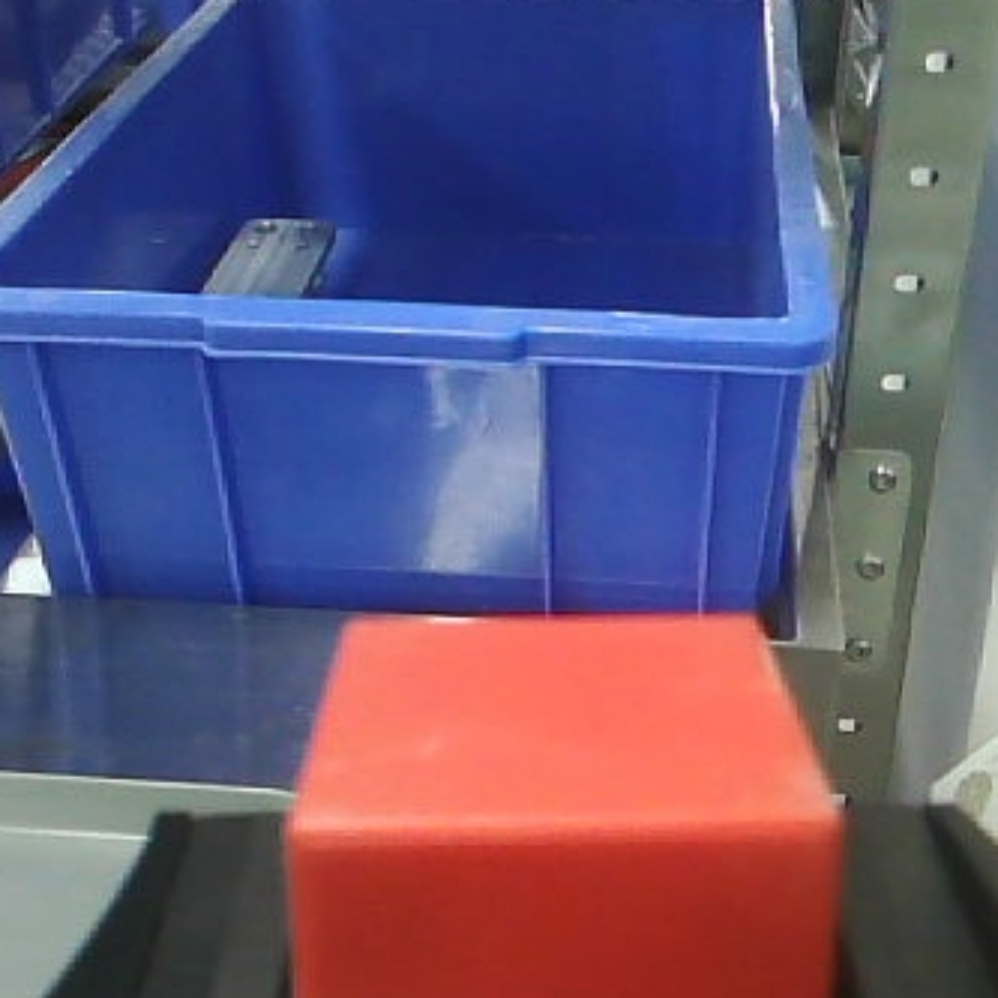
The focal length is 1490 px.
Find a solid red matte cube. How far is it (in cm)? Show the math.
Location: (564, 828)
Edge pixels: (295, 942), (834, 942)
Span in pixels = 834 - 295 = 539 px
True span ~ 3.2 cm
Distance from the camera = focal length * true span / span in pixels = 1490 * 3.2 / 539 = 8.8 cm
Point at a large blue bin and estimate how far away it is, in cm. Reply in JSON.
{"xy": [531, 394], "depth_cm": 57.0}
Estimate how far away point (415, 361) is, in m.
0.554
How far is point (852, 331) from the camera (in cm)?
70.7
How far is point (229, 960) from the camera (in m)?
0.093
